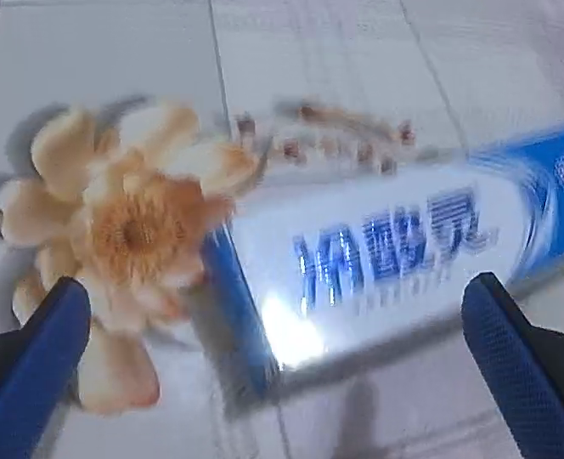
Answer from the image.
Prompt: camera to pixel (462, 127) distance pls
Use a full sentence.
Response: The z-distance from the camera to pixel (462, 127) is 217 millimetres.

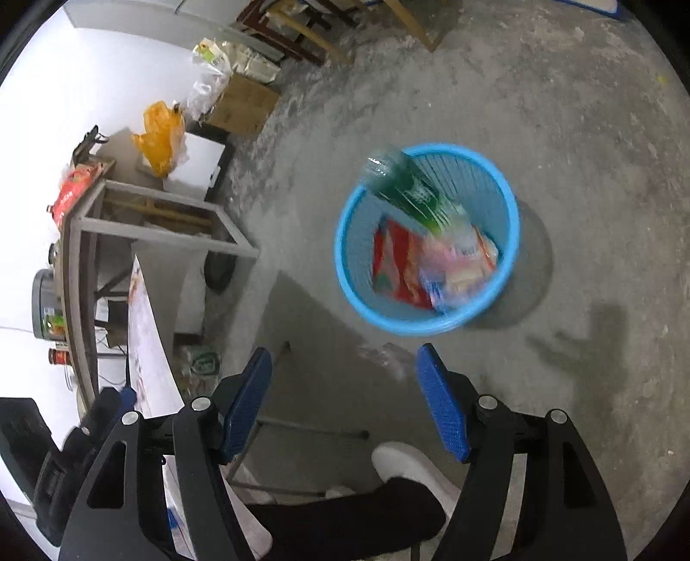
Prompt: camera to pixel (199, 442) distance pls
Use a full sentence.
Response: The z-distance from the camera to pixel (199, 442) is 61 millimetres.

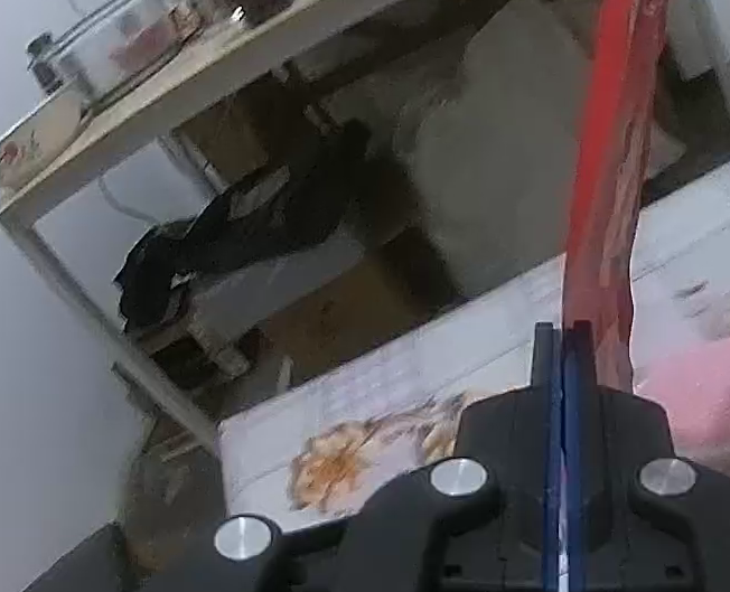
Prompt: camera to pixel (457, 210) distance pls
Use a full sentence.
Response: The z-distance from the camera to pixel (457, 210) is 1176 millimetres.

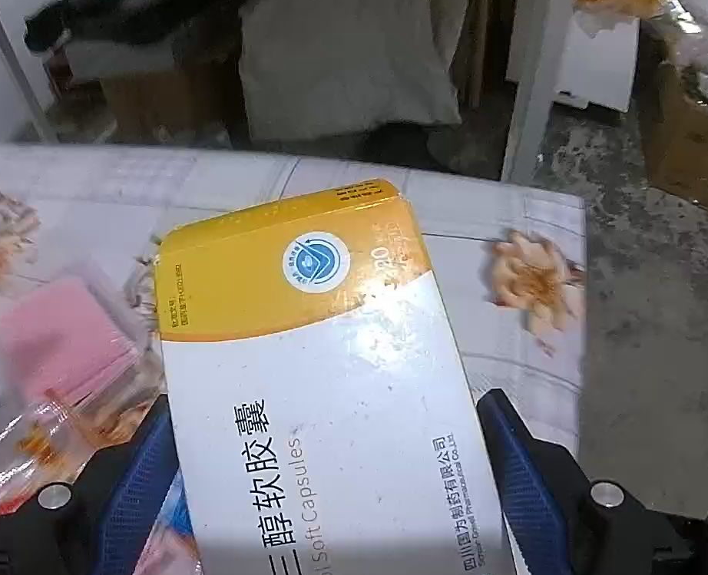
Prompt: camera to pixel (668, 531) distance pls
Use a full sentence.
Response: The z-distance from the camera to pixel (668, 531) is 65 millimetres.

